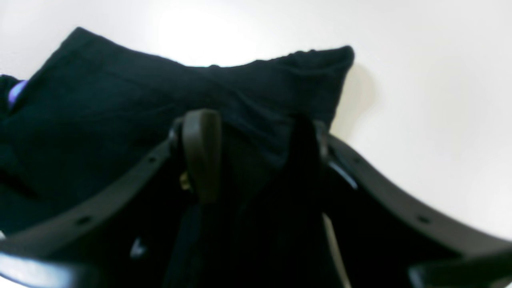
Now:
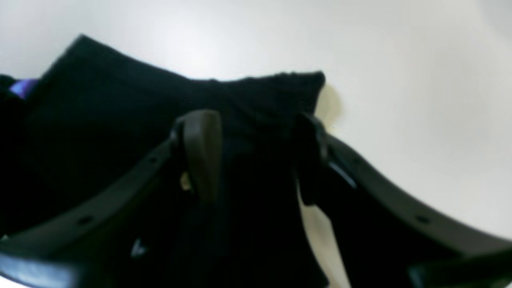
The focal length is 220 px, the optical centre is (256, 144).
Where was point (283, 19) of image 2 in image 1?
out of view
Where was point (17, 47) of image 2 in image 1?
[20, 44]
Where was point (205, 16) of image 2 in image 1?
out of view
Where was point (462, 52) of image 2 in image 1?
out of view
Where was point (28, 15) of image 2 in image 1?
[30, 12]
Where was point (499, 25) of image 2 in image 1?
out of view
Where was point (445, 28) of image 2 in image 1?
out of view
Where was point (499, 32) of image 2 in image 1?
out of view
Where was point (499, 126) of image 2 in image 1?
out of view
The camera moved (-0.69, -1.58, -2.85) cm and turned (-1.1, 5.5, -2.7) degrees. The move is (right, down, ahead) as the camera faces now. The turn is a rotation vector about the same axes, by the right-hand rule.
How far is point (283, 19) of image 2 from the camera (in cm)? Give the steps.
Same point in image 1: out of view, so can't triangulate
Depth ~ 15.6 cm
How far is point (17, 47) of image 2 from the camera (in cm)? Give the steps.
Same point in image 1: (20, 44)
Lens distortion: too large to triangulate
Depth ~ 21.4 cm
